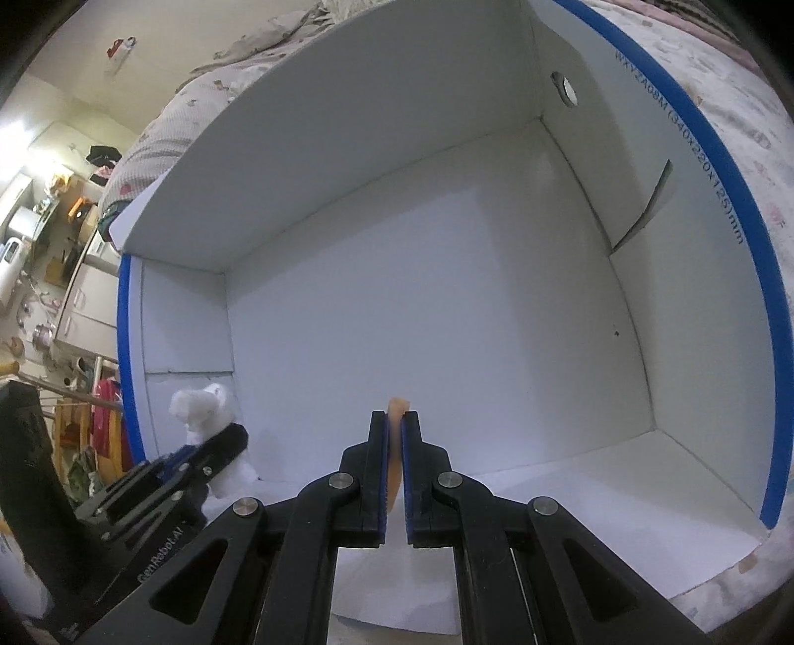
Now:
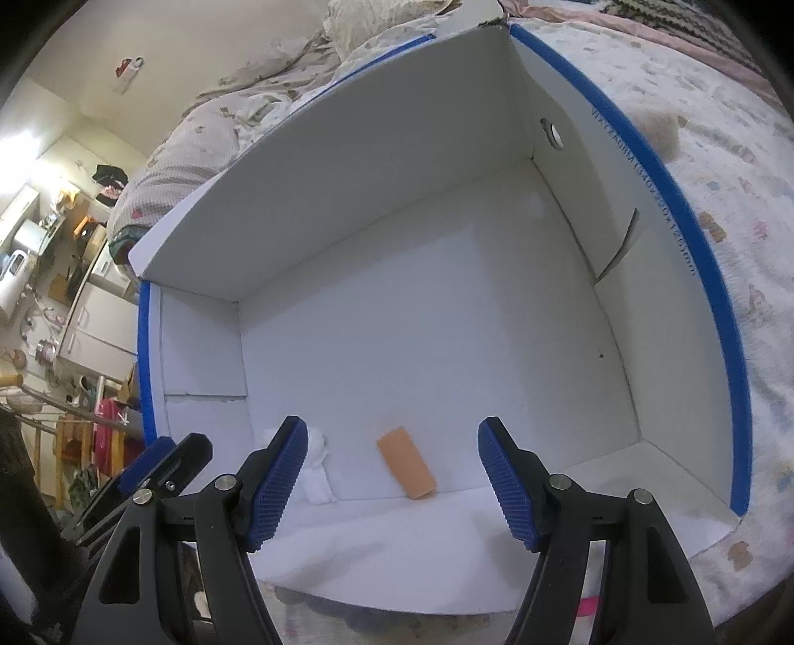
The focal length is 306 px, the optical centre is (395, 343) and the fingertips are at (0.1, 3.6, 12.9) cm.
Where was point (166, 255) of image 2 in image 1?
[145, 225]
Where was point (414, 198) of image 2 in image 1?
[410, 159]
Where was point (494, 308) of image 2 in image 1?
[498, 278]
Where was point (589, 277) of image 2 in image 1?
[604, 247]
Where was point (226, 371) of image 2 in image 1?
[211, 346]
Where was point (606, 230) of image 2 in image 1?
[627, 193]
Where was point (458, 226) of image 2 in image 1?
[459, 189]
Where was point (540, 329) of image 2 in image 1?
[550, 302]
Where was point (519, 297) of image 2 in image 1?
[527, 266]
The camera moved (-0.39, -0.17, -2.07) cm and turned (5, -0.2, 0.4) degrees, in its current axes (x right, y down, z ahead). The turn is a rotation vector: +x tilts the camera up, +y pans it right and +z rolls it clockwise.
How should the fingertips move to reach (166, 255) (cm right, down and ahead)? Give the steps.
Same point in image 1: (145, 225)
Lens distortion: too large to triangulate
Depth by eye ≈ 19.3 cm
Right of the camera ≈ -18.9 cm
Down from the camera ≈ -7.3 cm
From the fingertips = (right, down, depth) − fingertips = (-18.9, -7.3, 19.3) − (0.1, 3.6, 12.9) = (-19.0, -10.9, 6.4) cm
If I closed now, would that point be between the fingertips? no
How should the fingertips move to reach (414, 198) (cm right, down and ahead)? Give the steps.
Same point in image 1: (410, 159)
Lens distortion: too large to triangulate
Depth by eye ≈ 21.8 cm
Right of the camera ≈ 1.5 cm
Down from the camera ≈ -11.3 cm
From the fingertips = (right, down, depth) − fingertips = (1.5, -11.3, 21.8) − (0.1, 3.6, 12.9) = (1.4, -14.9, 8.9) cm
If I closed now, would that point be between the fingertips? no
